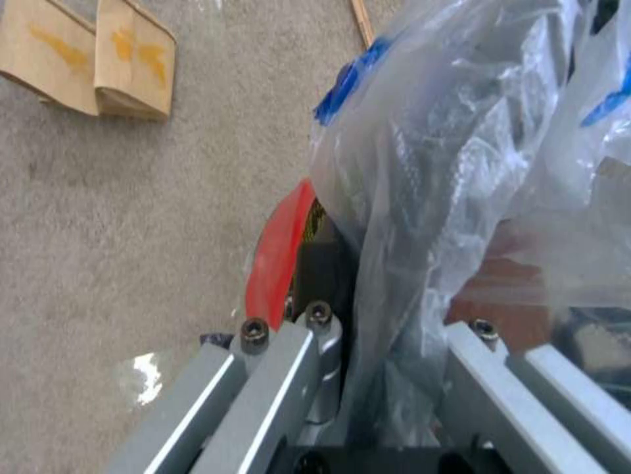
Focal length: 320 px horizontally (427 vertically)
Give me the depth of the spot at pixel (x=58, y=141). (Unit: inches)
13.8 inches.
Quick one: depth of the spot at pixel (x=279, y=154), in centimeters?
41.6 centimeters.
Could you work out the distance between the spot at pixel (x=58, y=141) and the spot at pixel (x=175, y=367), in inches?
8.9 inches.
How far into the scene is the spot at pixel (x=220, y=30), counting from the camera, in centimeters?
40.9 centimeters.
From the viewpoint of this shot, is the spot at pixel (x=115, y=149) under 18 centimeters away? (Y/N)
N.
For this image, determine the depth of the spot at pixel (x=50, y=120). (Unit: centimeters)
35.0 centimeters.
